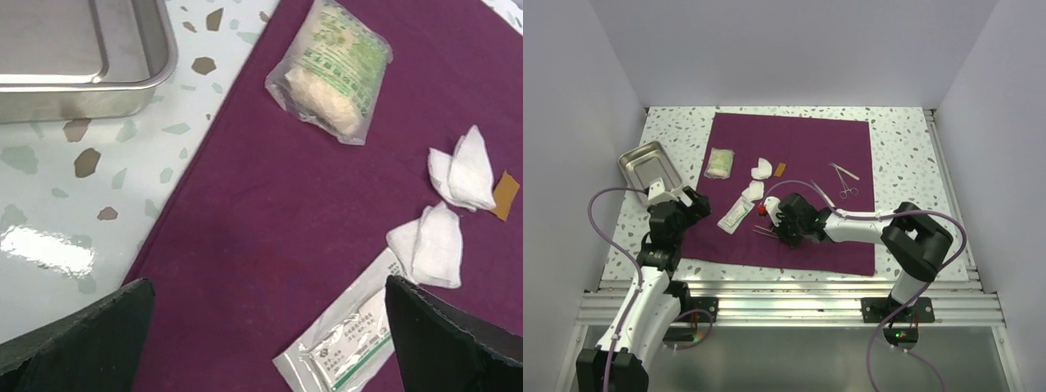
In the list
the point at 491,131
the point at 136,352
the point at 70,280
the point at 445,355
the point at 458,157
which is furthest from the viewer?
the point at 491,131

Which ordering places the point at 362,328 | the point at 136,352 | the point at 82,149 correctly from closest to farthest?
1. the point at 136,352
2. the point at 82,149
3. the point at 362,328

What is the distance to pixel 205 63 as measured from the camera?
11.80 inches

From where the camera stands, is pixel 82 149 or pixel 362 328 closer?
pixel 82 149

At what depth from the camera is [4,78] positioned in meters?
0.24

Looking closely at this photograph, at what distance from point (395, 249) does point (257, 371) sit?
5.59 inches

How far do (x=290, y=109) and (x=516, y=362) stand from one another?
0.26 m

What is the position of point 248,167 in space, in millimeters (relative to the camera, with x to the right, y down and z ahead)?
(-8, -20, 280)

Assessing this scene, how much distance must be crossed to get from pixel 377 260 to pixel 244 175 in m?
0.12

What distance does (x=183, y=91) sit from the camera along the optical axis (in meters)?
0.28

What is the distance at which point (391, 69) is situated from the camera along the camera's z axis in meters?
0.37

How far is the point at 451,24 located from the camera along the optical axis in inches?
17.22

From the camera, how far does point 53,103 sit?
223mm

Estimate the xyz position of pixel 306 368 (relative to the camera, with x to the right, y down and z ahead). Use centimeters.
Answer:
(2.9, 11.1, 24.6)

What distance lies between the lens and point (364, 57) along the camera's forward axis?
0.33 meters

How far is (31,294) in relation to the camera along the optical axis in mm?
213

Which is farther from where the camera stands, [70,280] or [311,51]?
[311,51]

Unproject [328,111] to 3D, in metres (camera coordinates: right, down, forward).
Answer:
(0.052, -0.064, 0.303)

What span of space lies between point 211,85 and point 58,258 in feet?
0.51

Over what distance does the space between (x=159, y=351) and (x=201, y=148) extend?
5.18 inches

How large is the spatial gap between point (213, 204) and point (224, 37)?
0.451 feet

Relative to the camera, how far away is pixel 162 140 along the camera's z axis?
0.27 meters

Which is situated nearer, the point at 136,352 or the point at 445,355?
the point at 445,355
